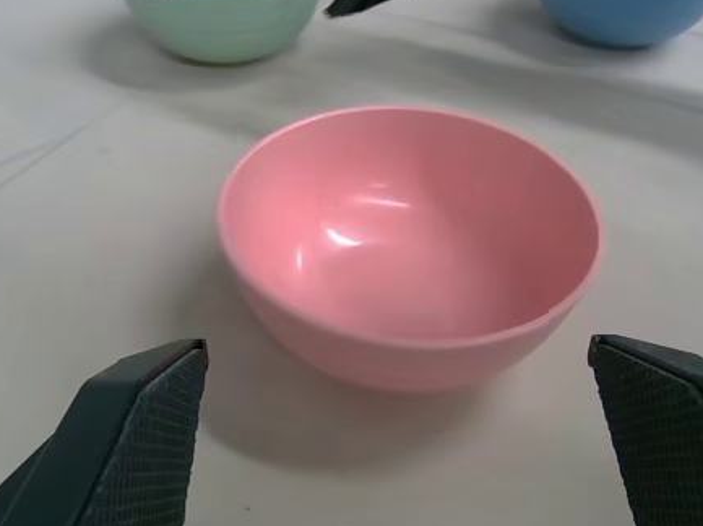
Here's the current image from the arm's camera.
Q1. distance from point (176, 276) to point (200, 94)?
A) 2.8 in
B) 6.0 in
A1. B)

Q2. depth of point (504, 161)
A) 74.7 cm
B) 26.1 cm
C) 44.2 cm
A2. B)

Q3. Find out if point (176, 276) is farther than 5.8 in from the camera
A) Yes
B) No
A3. A)

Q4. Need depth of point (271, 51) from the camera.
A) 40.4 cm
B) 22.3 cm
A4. A)

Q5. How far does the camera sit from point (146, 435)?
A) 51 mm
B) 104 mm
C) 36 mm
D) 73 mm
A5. D)

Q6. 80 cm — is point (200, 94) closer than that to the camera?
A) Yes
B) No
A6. A)

